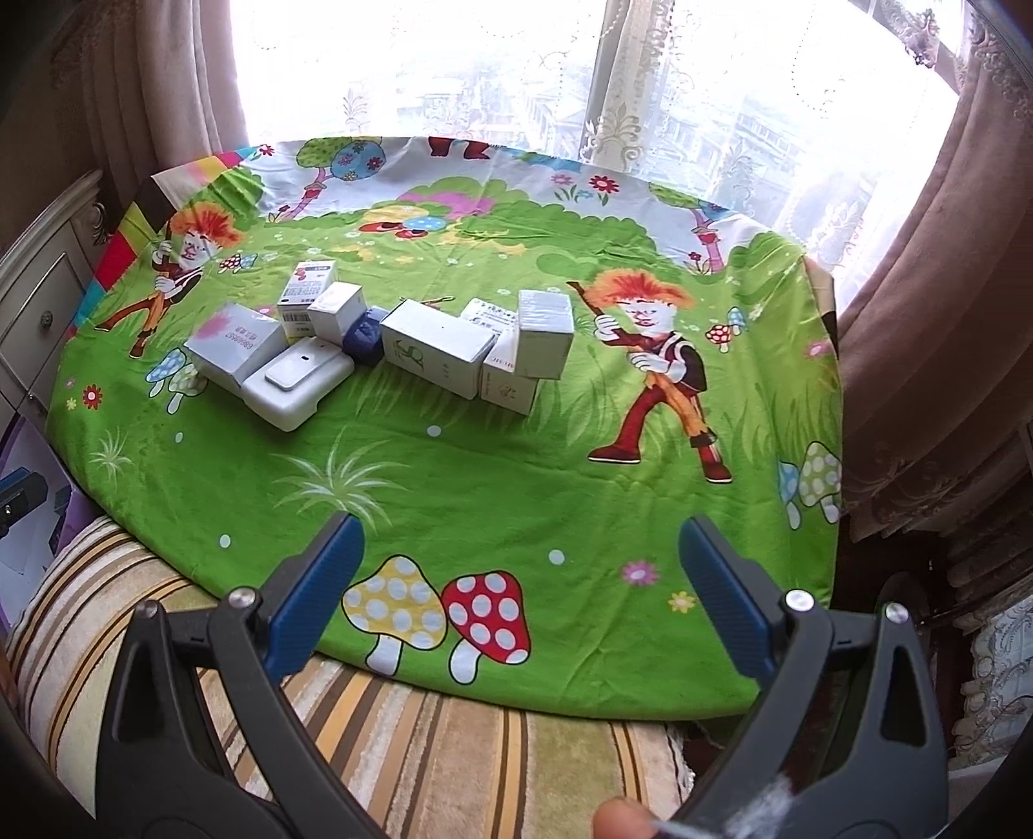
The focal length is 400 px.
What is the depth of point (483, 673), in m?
0.185
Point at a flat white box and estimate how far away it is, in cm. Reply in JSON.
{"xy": [300, 381], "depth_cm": 26.4}
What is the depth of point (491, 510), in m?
0.249
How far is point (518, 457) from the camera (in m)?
0.275
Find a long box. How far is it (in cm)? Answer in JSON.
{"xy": [439, 350], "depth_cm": 27.2}
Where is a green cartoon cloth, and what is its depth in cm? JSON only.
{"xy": [451, 471], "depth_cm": 26.3}
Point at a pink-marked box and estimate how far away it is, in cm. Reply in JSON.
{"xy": [235, 346], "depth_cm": 26.2}
